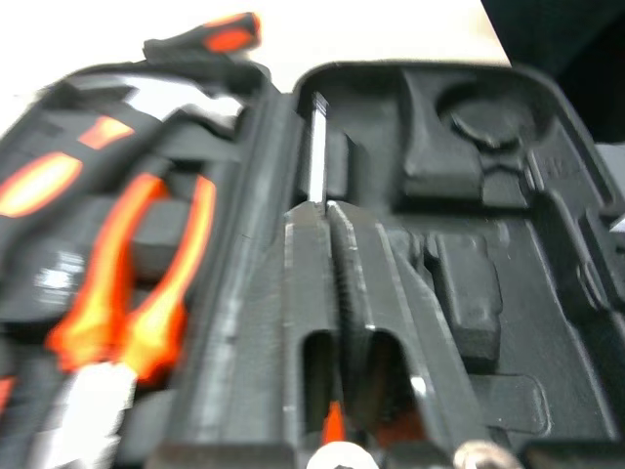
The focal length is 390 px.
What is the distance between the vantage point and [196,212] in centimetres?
15.3

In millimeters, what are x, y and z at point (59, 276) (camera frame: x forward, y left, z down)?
(136, 91, 15)

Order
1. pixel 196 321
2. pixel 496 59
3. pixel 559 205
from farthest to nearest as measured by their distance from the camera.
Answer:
pixel 496 59
pixel 559 205
pixel 196 321

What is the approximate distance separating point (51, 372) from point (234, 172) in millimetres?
97

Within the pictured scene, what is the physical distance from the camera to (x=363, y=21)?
1.130 ft

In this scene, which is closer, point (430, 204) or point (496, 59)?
point (430, 204)

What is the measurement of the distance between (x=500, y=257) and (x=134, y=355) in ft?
0.47

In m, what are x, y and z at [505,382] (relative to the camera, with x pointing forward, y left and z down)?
(0.127, -0.064, 0.050)

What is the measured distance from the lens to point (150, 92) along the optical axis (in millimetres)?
203

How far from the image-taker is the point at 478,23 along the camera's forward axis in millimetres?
323

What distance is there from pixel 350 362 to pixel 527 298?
116 millimetres

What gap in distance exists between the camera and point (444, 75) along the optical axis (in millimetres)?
203

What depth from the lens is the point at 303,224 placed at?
0.248ft

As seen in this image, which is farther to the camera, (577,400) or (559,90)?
(559,90)

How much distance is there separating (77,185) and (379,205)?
13.1 cm

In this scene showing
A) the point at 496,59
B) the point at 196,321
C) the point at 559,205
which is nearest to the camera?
the point at 196,321

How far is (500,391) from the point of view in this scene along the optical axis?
0.13 meters

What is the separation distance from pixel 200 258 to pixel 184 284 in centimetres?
1.1

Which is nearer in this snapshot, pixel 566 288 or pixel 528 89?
pixel 566 288

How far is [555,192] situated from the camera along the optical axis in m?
0.16

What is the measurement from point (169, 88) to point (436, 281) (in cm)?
16.9

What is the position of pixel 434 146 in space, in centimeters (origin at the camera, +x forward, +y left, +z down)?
(18.0, -5.6, -4.2)

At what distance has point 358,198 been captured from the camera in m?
0.18
